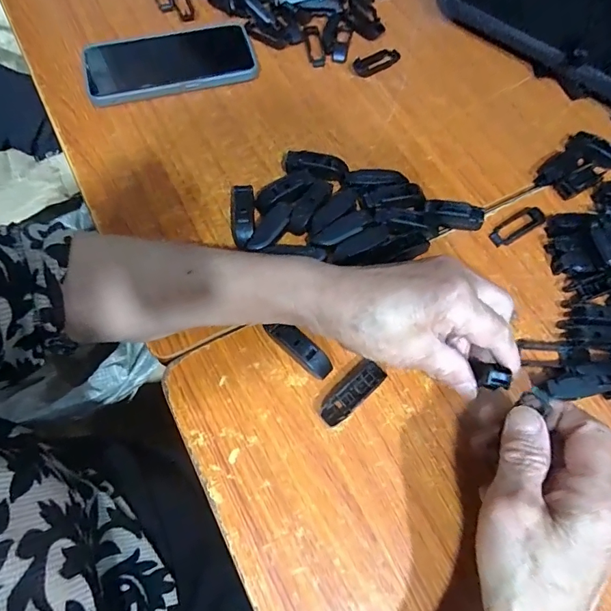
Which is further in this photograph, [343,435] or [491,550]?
[343,435]

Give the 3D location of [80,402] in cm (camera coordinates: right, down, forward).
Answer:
(-22.0, 9.5, 41.5)

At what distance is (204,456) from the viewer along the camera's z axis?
290mm

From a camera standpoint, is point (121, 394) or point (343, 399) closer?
point (343, 399)

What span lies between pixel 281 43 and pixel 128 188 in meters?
0.24

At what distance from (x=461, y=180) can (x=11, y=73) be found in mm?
668

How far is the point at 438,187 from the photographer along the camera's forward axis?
1.294ft

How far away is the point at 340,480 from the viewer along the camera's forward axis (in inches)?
11.39

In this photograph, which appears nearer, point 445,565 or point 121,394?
point 445,565

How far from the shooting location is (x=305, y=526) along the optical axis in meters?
0.28

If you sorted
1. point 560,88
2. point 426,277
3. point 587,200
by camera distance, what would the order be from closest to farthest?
1. point 426,277
2. point 587,200
3. point 560,88

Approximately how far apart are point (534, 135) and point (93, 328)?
1.419ft

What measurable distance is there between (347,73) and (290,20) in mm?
92

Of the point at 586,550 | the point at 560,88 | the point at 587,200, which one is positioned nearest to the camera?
the point at 586,550

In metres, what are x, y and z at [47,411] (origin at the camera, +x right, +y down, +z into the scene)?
(-0.244, 0.100, 0.402)

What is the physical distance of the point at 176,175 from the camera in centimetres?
38.1

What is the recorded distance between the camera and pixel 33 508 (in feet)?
0.75

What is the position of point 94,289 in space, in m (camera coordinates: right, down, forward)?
(-0.138, -0.010, 0.277)

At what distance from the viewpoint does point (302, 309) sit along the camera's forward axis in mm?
270

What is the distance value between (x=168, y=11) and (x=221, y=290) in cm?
38.4

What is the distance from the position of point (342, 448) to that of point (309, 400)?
4.0cm

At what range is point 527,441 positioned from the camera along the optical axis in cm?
23.4

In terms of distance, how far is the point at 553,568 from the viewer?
0.644 feet
